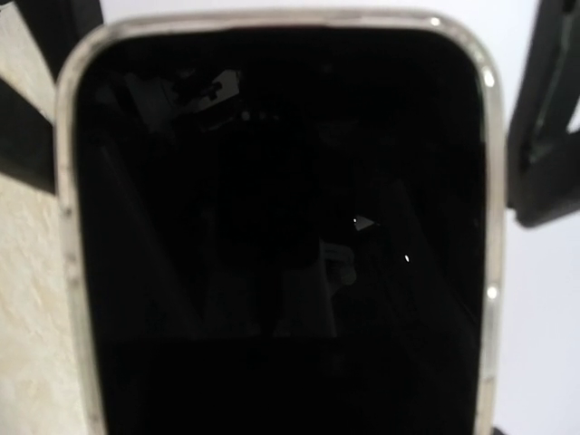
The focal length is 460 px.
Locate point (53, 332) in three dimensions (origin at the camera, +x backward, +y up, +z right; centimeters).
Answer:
(-34.0, -9.1, -18.5)

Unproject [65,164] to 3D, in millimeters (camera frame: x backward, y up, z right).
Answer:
(-77, 9, -39)

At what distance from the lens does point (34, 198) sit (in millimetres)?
398

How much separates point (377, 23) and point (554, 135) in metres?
0.04

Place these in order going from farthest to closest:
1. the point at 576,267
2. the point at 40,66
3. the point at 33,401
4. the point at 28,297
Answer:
1. the point at 576,267
2. the point at 40,66
3. the point at 28,297
4. the point at 33,401

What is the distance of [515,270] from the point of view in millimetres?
666

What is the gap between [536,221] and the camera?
79 millimetres

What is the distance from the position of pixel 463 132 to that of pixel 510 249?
2.177ft

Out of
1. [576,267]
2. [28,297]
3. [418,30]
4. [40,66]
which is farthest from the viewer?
[576,267]

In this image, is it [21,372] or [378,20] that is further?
[21,372]

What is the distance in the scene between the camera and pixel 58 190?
78mm

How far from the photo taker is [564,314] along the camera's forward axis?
67.5cm

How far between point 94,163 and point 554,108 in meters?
0.09

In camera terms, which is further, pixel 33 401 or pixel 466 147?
pixel 33 401

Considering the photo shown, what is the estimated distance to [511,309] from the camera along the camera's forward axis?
0.67m

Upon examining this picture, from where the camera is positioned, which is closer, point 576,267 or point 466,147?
point 466,147

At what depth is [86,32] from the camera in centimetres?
8.3

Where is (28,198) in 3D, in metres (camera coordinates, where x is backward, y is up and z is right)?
(-0.387, 0.017, -0.233)

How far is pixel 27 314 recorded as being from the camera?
318 millimetres

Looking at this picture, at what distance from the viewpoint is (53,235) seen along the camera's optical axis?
404 mm

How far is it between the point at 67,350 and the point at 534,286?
0.65m

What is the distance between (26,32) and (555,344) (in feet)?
2.96

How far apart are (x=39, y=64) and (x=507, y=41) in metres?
0.65
